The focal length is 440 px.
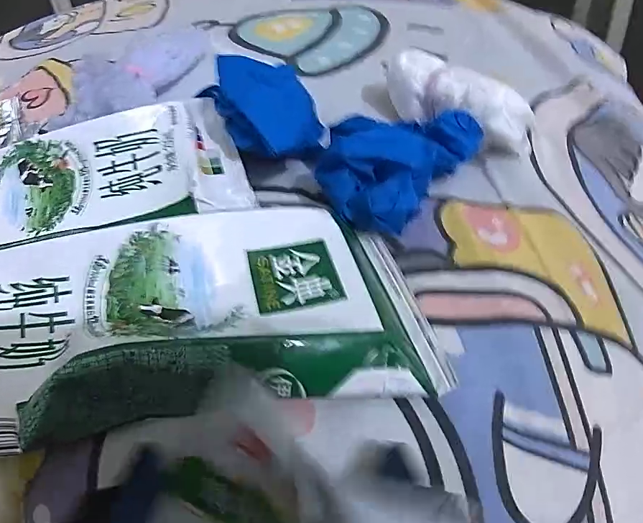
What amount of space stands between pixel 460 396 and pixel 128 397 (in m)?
0.100

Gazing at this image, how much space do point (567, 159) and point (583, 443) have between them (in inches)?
6.27

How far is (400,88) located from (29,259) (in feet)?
0.634

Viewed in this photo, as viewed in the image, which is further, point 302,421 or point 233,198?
point 233,198

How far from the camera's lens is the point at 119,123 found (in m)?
0.177

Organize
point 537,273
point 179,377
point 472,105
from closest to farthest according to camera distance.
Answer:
point 179,377, point 537,273, point 472,105

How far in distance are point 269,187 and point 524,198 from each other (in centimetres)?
11.7

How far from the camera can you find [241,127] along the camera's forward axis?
0.575ft

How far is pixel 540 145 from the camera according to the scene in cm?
22.2

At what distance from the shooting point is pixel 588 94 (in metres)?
0.278

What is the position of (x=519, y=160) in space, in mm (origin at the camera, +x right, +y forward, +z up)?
(104, 212, 56)

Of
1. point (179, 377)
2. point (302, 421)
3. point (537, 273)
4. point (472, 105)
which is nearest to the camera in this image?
point (179, 377)

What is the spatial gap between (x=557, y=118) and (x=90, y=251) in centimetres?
27.1

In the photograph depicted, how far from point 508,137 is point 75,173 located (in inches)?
7.68

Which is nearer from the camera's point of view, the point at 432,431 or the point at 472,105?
the point at 432,431

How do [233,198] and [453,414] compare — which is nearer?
[453,414]

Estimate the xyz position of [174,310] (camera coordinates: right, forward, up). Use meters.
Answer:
(-0.043, 0.123, -0.014)

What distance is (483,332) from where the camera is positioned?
0.479ft

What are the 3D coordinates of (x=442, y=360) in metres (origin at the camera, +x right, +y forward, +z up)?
(0.038, 0.132, -0.029)

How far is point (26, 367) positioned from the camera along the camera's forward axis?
100mm

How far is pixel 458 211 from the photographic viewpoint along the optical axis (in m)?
0.184

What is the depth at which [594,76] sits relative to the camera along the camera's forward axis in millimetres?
311

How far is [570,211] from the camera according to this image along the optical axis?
18.7 centimetres
